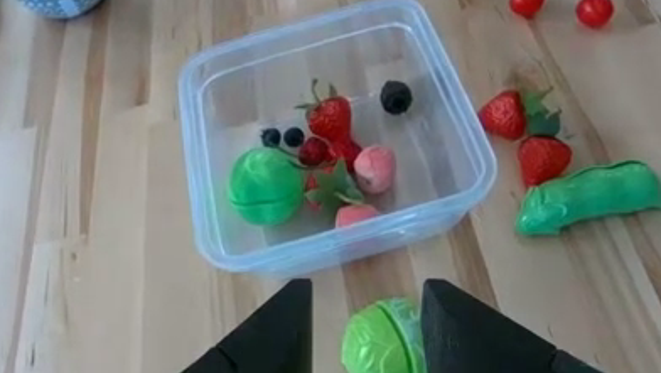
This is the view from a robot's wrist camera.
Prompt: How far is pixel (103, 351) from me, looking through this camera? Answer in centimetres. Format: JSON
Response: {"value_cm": 35.8}

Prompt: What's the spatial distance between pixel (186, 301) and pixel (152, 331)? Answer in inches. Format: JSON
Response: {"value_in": 1.2}

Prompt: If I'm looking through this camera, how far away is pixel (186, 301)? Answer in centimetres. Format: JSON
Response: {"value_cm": 36.8}

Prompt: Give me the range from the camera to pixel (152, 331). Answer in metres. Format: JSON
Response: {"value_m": 0.360}

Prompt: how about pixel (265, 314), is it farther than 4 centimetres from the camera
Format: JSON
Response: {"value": true}

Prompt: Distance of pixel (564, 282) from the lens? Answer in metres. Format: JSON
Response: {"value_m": 0.324}

